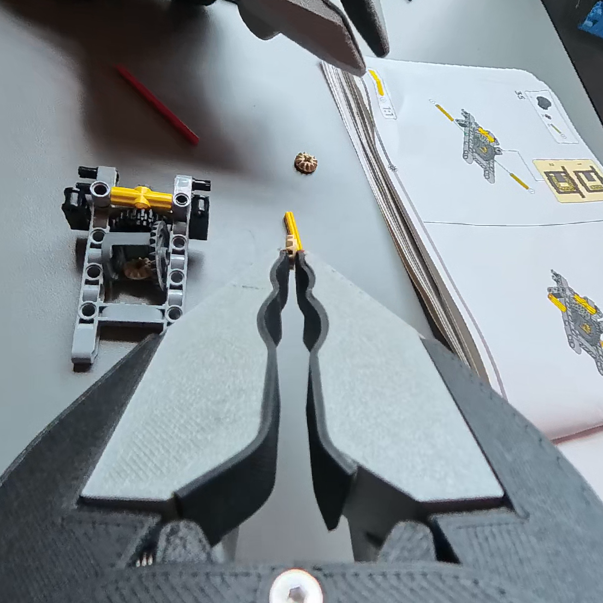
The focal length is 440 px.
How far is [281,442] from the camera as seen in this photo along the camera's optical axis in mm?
177

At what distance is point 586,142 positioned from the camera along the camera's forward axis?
1.140ft

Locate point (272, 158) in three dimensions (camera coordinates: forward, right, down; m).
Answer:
(0.243, -0.017, -0.080)

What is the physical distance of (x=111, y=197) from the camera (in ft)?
0.579

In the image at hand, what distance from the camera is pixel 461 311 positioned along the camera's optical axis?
0.209 metres

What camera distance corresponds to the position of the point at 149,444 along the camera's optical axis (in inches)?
2.82

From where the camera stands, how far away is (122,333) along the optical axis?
178 mm

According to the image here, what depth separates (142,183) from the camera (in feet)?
0.692

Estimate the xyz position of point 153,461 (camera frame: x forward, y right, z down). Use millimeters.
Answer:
(69, -24, 25)

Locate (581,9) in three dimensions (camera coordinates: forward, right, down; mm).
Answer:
(394, 248, -260)

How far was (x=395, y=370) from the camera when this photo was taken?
3.46 inches

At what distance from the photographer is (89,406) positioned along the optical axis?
0.078 metres
